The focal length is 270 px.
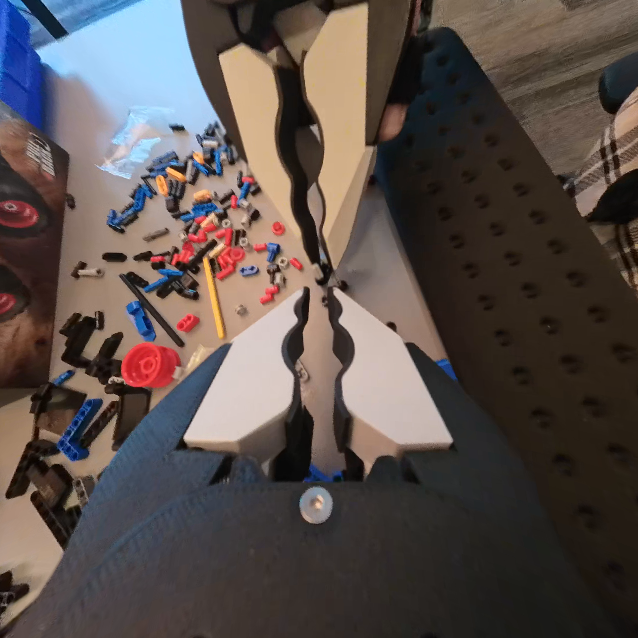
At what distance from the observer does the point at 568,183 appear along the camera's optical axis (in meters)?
0.21

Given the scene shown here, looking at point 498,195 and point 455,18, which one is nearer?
point 498,195

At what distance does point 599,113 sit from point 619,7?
532 millimetres

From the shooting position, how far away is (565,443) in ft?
0.42

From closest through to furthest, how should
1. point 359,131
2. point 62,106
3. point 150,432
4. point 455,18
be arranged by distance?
point 150,432 → point 359,131 → point 62,106 → point 455,18

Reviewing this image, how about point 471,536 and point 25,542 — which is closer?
point 471,536

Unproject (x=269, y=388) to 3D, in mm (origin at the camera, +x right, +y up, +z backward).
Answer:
(-14, -20, -78)

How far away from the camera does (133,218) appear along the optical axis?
24.9 cm

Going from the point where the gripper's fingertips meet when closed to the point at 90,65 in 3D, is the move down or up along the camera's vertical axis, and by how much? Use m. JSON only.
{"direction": "up", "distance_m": 0.307}

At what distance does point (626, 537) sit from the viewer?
0.12 m

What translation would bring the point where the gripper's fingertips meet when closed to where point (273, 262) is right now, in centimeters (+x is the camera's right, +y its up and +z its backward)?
(-3.6, 2.9, -5.9)

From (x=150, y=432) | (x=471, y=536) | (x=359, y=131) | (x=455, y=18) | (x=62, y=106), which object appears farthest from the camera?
(x=455, y=18)

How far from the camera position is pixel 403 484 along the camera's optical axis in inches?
2.07

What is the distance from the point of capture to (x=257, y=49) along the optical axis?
0.12m

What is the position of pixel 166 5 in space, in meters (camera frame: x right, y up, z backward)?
(-0.196, 0.402, -0.344)

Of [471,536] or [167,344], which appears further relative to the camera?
[167,344]

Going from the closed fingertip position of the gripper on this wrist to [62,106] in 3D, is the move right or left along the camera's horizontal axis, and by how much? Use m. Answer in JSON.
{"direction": "left", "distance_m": 0.314}

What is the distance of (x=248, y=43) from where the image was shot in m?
0.11

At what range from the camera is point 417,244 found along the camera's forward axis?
0.18 meters

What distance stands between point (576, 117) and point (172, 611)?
1535 millimetres

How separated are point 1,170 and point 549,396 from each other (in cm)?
42.9

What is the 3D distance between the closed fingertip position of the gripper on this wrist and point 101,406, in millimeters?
194

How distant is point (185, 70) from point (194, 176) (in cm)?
16.0

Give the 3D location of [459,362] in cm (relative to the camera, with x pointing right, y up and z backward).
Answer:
(8.2, -2.5, -15.6)

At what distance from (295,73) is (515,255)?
0.15m

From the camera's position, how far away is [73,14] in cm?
186.5

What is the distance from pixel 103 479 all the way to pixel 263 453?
0.03m
